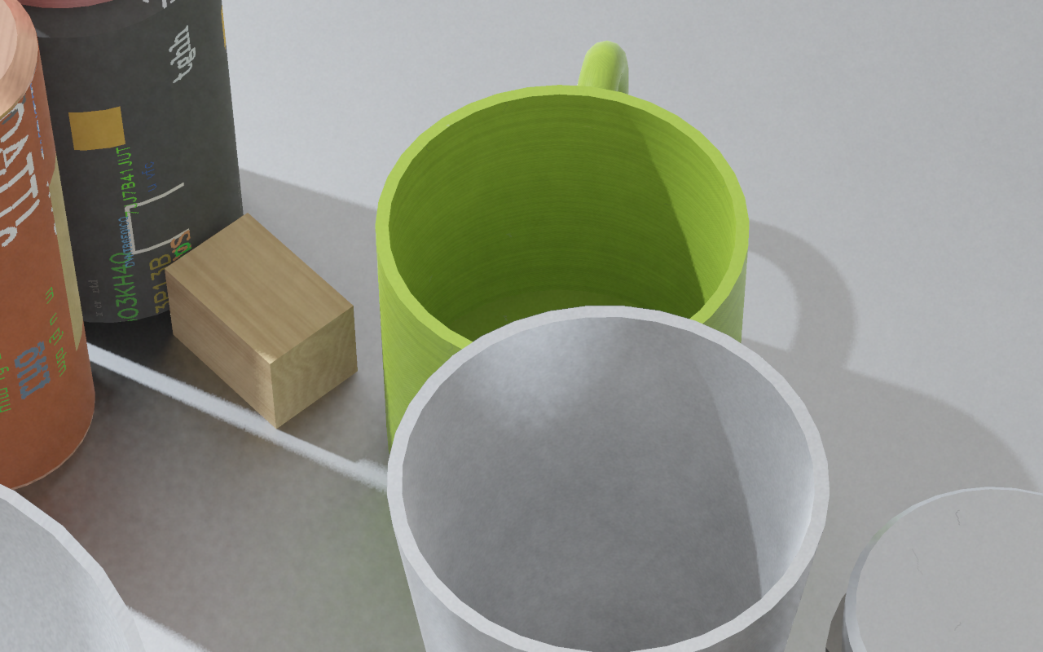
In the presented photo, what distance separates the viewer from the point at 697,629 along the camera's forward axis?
31.42 inches

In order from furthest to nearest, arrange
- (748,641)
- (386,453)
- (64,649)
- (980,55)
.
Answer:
(980,55) → (386,453) → (64,649) → (748,641)

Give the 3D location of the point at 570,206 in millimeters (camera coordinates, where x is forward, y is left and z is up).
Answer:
(861, -12, 29)

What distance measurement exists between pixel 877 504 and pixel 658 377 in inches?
4.69

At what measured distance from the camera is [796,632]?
0.828 m

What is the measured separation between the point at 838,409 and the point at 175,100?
17.9 centimetres

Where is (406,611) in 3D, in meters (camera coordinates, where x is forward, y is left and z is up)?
(0.832, 0.027, -0.067)

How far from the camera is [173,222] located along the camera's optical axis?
0.858m

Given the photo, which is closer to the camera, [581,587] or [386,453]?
[581,587]

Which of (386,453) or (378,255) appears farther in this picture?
(386,453)

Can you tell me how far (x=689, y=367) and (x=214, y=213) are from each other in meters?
0.171

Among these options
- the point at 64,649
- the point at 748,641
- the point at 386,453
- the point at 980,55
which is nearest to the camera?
the point at 748,641

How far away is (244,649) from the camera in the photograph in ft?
2.709

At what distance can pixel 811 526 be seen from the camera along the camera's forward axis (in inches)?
27.85

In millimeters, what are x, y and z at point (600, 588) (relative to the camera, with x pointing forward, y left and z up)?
(802, -18, -59)

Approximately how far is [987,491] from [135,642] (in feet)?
0.595

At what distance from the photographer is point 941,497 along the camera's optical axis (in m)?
0.715

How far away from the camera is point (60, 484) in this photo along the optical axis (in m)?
0.855

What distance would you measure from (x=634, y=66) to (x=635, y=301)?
0.277 feet

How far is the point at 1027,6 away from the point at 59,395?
0.951 feet

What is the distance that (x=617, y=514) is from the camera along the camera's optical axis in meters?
0.784

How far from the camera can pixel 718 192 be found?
0.820 metres

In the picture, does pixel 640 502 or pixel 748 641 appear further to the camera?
pixel 640 502
